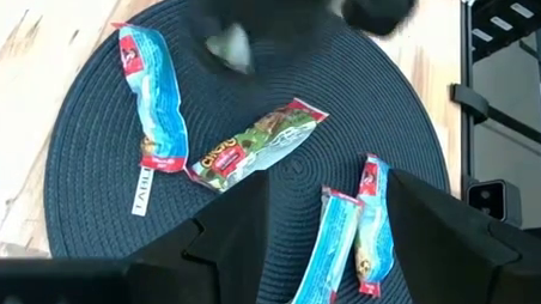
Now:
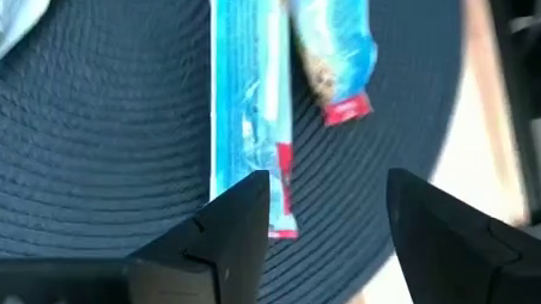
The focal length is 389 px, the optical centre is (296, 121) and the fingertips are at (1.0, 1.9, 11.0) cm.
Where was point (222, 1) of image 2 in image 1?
[331, 208]
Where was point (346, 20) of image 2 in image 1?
[382, 241]
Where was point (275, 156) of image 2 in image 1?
[330, 294]
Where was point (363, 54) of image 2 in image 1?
[387, 262]
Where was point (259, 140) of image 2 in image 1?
[326, 281]
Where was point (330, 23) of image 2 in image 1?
[375, 239]
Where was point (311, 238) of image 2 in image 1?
out of view
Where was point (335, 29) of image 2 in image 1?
[376, 243]
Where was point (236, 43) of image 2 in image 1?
[331, 231]
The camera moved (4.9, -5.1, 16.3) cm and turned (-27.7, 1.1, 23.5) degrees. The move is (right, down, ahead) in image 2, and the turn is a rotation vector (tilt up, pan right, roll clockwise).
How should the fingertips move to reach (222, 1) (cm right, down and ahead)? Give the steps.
In image 1: (331, 208)
Lens distortion: small
With the camera's turn undone = (331, 208) rotated by (27.7, -1.1, -23.5) degrees = (317, 1)
Shift in x = 317 - 222 = 95 px
Pixels from centre = 317 - 296 = 21 px
Depth = (focal length * move right - pixels from centre * move ahead) / shift = (389 * 4.9 - 21 * 16.3) / 95 = (1906.1 - 342.3) / 95 = 1563.8 / 95 = 16.5 cm
Right of the camera = (x - centre x) * depth / focal length = (222 - 296) * 16.5 / 389 = -3.1 cm
Down from the camera = (y - centre y) * depth / focal length = (1 - 121) * 16.5 / 389 = -5.1 cm
Offset = (right, down, depth) - fingertips = (-3.1, -5.1, 16.5) - (1.0, 1.9, 11.0) = (-4.1, -7.0, 5.5) cm
If I closed now, would that point be between the fingertips? no
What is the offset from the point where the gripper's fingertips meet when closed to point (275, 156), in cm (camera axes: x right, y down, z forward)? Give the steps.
In image 1: (330, 294)
Lens distortion: small
With the camera's turn undone = (330, 294) rotated by (27.7, -1.1, -23.5) degrees = (344, 77)
Shift in y = 77 - 156 = -79 px
Pixels from centre = 77 - 121 = -44 px
Depth = (focal length * move down - pixels from centre * move ahead) / shift = (389 * (-5.1) - (-44) * 16.3) / (-79) = (-1983.9 - (-717.2)) / (-79) = -1266.7 / (-79) = 16.0 cm
Right of the camera = (x - centre x) * depth / focal length = (275 - 296) * 16.0 / 389 = -0.9 cm
Down from the camera = (y - centre y) * depth / focal length = (156 - 121) * 16.0 / 389 = 1.4 cm
Offset = (right, down, depth) - fingertips = (-0.9, 1.4, 16.0) - (1.0, 1.9, 11.0) = (-1.9, -0.5, 5.0) cm
If I closed now, would that point be between the fingertips? no
